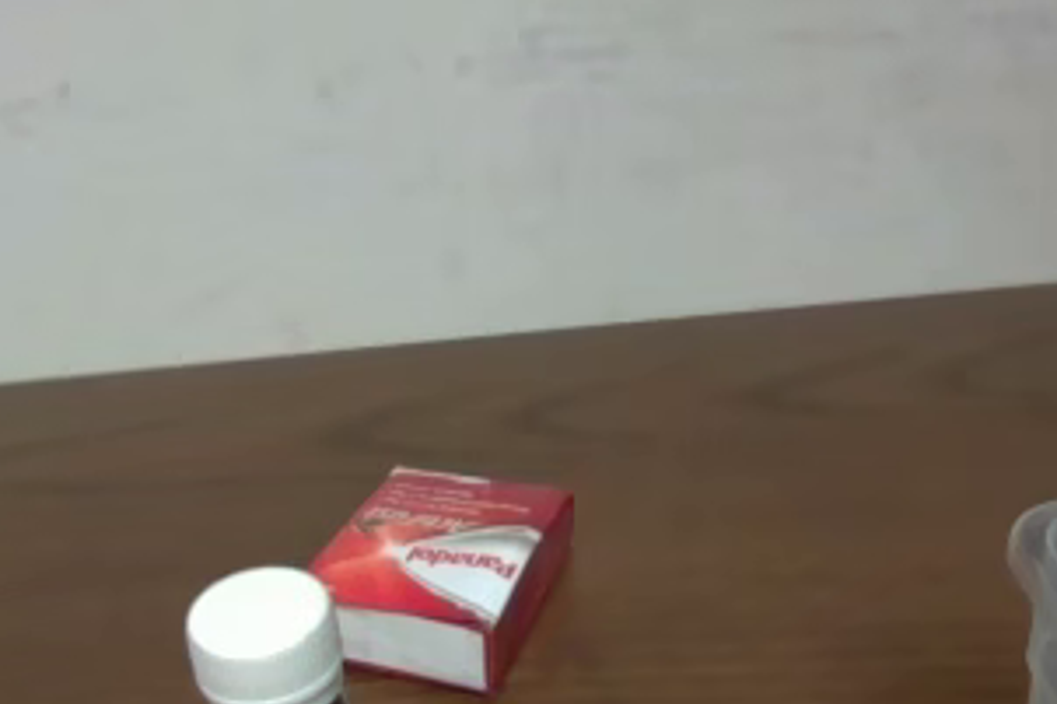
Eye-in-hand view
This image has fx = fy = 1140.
(1) Estimate the red cardboard ActiFast carton's real width, not how big it looks in the image.
Solution: roughly 0.075 meters
(2) Depth to the red cardboard ActiFast carton, please.
Solution: roughly 0.372 meters
